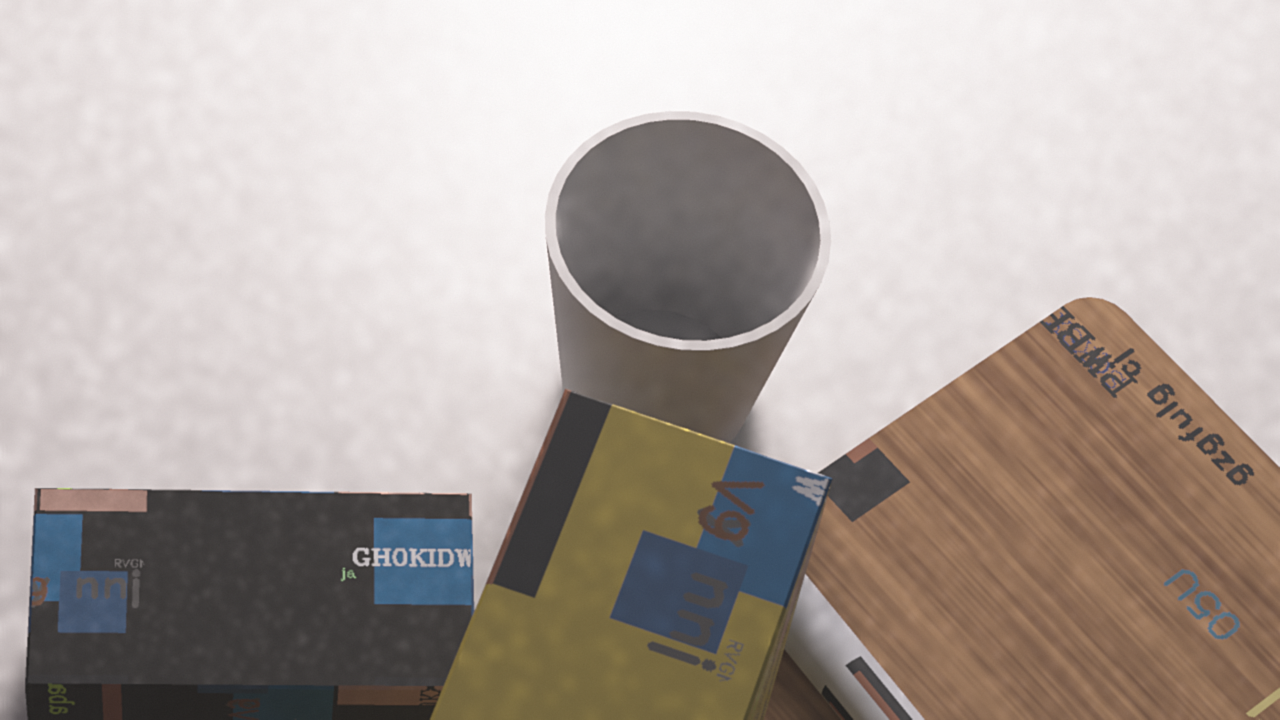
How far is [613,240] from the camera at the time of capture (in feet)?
3.58

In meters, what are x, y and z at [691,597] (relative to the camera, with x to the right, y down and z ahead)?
(0.010, 0.048, 0.755)

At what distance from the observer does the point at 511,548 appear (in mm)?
756

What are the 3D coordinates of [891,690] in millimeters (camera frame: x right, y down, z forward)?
(71, 93, 1045)

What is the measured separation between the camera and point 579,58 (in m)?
1.18

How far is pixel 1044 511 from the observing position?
1102 mm

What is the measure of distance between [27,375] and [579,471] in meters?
0.37

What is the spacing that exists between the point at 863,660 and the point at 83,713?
0.732 ft

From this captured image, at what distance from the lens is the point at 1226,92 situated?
119.5cm

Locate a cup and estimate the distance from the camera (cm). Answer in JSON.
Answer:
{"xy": [681, 265], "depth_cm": 110.8}

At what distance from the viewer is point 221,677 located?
960 millimetres

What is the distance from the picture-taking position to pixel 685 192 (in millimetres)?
1084

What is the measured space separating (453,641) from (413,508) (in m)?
0.04

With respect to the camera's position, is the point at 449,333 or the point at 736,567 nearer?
the point at 736,567

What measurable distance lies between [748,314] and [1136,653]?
0.15m

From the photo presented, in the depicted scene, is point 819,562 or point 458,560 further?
point 819,562

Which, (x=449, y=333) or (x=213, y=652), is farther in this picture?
(x=449, y=333)

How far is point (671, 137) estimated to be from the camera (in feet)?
3.50
